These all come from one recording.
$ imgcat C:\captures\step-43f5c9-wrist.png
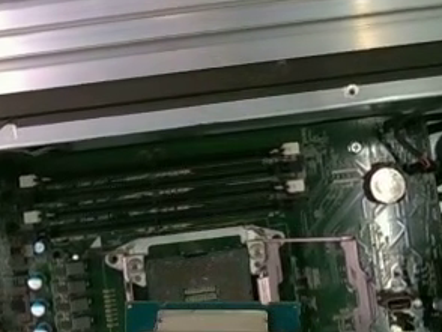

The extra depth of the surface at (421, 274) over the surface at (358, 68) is 15.1 cm.
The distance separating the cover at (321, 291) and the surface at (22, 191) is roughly 18.0 cm.
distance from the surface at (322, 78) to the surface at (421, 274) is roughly 19.4 cm
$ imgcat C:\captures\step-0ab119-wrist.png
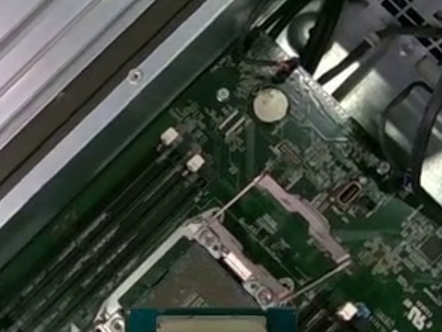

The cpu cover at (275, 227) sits 34.4 cm from the camera.
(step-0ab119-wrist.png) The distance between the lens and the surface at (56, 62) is 36.2 cm.
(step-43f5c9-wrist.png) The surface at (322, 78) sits 19.9 cm from the camera.
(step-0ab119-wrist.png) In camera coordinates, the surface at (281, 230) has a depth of 34.4 cm.
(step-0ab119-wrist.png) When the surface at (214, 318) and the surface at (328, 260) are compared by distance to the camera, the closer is the surface at (214, 318).
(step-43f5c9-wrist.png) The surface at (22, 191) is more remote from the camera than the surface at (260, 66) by 13.2 cm.
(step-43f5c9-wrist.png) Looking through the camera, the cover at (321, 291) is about 34.7 cm away.
